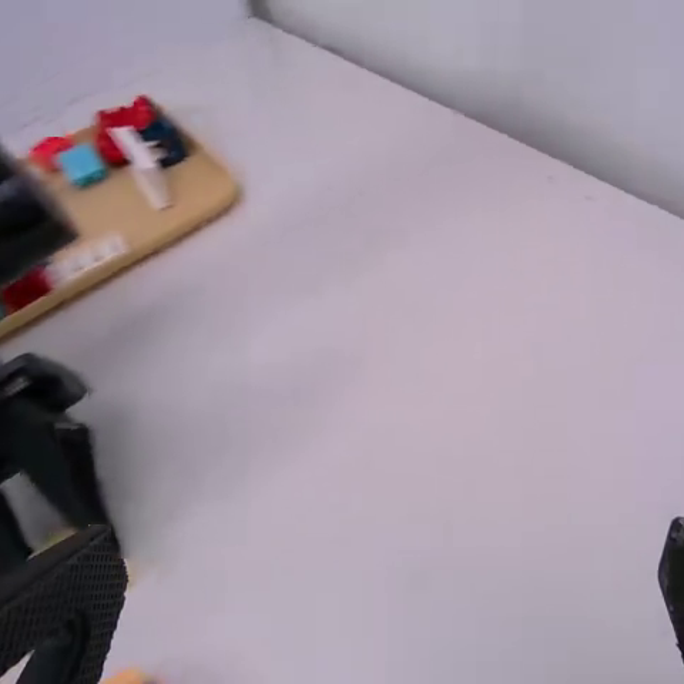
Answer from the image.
For the block at <81, 167>, the width is 36mm.
The block at <81, 167> lies at roughly 530mm from the camera.
